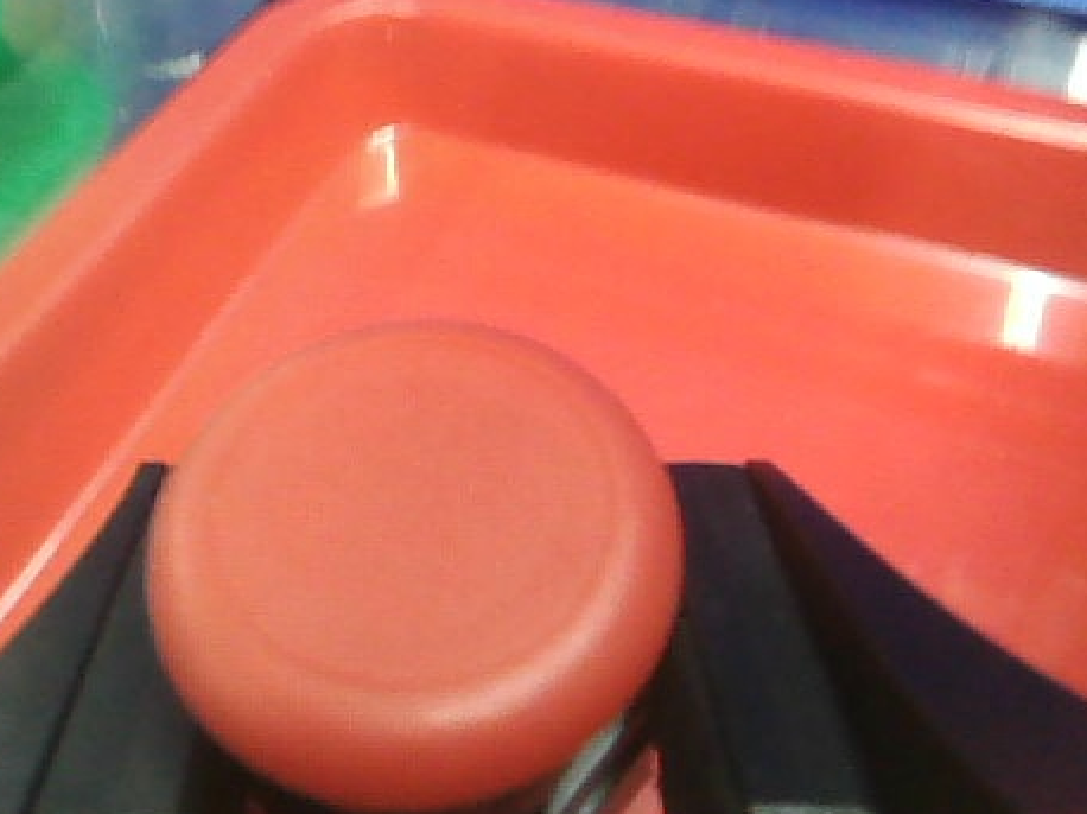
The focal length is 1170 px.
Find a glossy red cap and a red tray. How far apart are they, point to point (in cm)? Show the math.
Glossy red cap: at (416, 561), depth ≈ 8.2 cm
Red tray: at (411, 181), depth ≈ 25.9 cm
Gap in the image plane ≈ 3.6 cm
Depth gap = 25.9 − 8.2 = 17.7 cm
Straight-line distance = √(gap in the image plane² + depth gap²) = √(3.6² + 17.7²) = 18.1 cm
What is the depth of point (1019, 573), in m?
0.187
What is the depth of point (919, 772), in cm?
7.6
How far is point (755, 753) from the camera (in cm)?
8.2
